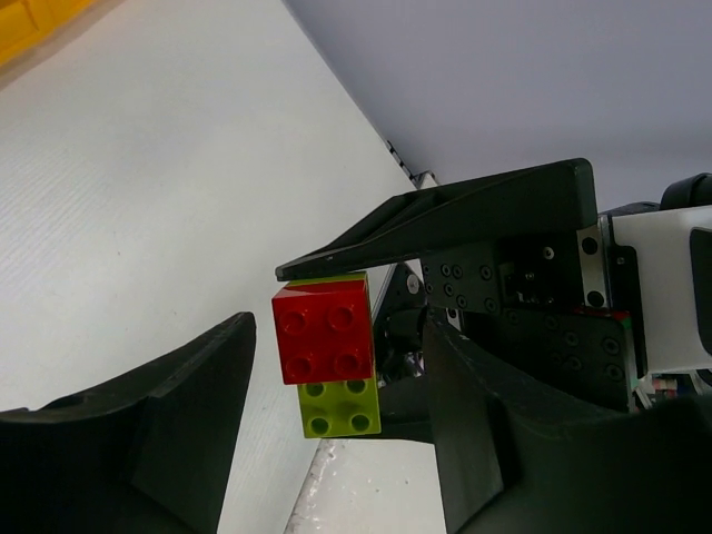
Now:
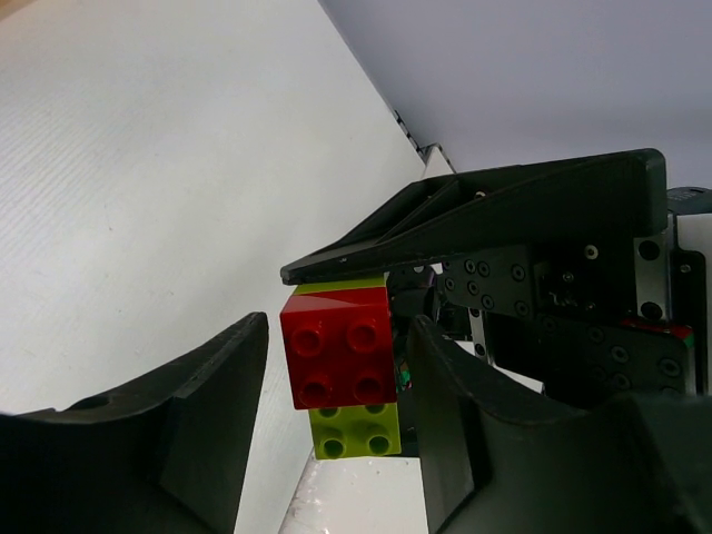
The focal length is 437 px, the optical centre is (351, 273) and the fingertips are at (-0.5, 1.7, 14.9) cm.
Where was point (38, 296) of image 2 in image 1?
[52, 315]
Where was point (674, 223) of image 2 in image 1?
[609, 222]
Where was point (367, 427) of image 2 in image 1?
[350, 407]
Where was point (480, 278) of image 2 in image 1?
[454, 280]
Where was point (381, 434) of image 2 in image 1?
[361, 413]
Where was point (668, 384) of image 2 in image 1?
[610, 361]
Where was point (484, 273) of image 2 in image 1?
[457, 275]
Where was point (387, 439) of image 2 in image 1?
[367, 418]
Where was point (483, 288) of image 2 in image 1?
[457, 289]
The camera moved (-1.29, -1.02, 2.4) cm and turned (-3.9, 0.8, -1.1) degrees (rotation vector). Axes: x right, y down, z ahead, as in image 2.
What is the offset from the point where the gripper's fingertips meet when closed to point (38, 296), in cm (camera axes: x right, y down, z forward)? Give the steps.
In image 1: (52, 315)
Lens distortion: small
With the camera's turn undone = (52, 315) rotated by (3.9, -0.8, 1.1) degrees = (44, 280)
Disparity in y = 280 − 296 = -16 px
Pixels from centre = 280 − 273 = 7 px
Depth = (focal length × move down − pixels from centre × move ahead) / disparity = (437 × (-1.02) − 7 × 2.4) / (-16) = (-445.74 − 16.8) / (-16) = -462.54 / (-16) = 28.9 cm
Right of the camera ≈ -21.1 cm
Down from the camera ≈ 1.5 cm
Offset = (right, down, depth) − fingertips = (-21.1, 1.5, 28.9) − (-0.5, 1.7, 14.9) = (-20.6, -0.2, 14.0) cm
Is that point where the fingertips would close? no
